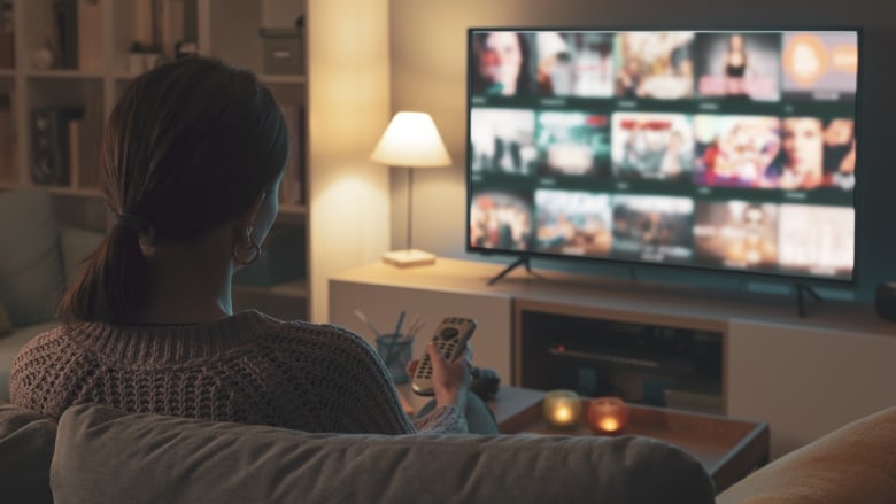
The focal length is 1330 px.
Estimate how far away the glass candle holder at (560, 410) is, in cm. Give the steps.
Edges: (543, 408), (581, 408)
Physical size ≈ 8.7 cm
Size in pixels = 581 - 543 = 38 px
Depth = focal length · physical size / size in pixels = 1330 · 8.7 / 38 = 304.5 cm
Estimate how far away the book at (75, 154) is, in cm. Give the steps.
Edges: (74, 120), (76, 189)
Physical size ≈ 25.6 cm
Size in pixels = √((76 - 74)² + (189 - 120)²) = 69 px
Depth = focal length · physical size / size in pixels = 1330 · 25.6 / 69 = 493.4 cm
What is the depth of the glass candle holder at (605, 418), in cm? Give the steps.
Edges: (587, 415), (628, 415)
Physical size ≈ 9.1 cm
Size in pixels = 628 - 587 = 41 px
Depth = focal length · physical size / size in pixels = 1330 · 9.1 / 41 = 295.2 cm
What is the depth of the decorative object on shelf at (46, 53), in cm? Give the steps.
Edges: (46, 36), (46, 70)
Physical size ≈ 12.6 cm
Size in pixels = 70 - 36 = 34 px
Depth = focal length · physical size / size in pixels = 1330 · 12.6 / 34 = 492.9 cm
